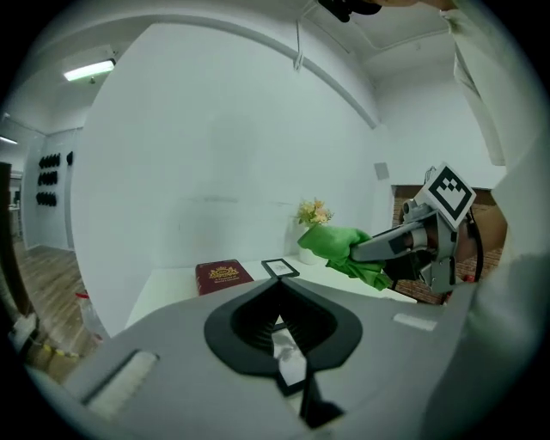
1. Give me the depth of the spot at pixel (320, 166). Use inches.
Approximately 29.5 inches
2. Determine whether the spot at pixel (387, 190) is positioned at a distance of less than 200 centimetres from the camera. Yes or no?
Yes
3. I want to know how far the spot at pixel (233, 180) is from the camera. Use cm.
Approximately 50.4 centimetres
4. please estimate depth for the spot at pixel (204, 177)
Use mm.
Approximately 444 millimetres
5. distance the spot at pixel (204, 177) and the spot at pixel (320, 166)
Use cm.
Approximately 64.6 centimetres
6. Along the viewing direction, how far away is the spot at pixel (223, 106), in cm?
Approximately 43.0 centimetres
